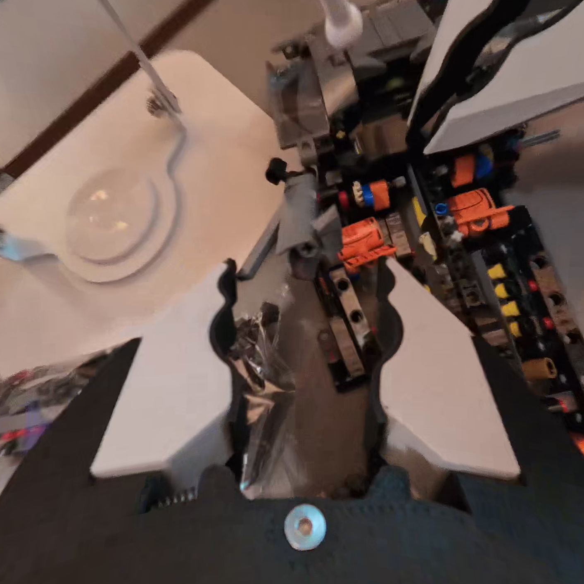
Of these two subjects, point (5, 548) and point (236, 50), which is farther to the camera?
point (236, 50)

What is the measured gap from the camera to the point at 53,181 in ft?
0.779

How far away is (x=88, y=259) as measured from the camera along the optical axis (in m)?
0.207

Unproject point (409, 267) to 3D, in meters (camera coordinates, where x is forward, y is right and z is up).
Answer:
(0.155, 0.057, 0.011)

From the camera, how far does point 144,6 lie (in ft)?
0.873

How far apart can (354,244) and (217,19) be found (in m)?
0.214

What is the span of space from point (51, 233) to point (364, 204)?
202mm

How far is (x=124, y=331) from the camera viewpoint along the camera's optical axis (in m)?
0.198

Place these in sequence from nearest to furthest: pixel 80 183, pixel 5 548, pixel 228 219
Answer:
pixel 5 548
pixel 228 219
pixel 80 183

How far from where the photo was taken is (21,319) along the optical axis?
0.216 m

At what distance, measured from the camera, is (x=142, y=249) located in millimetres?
204

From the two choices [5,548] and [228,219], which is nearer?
[5,548]

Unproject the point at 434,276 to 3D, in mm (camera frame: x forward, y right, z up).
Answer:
(147, 65, 7)

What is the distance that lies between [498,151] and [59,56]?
0.327 metres

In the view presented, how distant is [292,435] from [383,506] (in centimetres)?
12.2

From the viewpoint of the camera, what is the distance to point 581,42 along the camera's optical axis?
0.268 feet

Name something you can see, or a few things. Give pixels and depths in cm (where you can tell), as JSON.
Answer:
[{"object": "lego model", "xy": [464, 242], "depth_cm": 14.2}, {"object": "crumpled clear parts bag", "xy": [261, 362]}]

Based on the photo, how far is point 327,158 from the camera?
0.152 meters
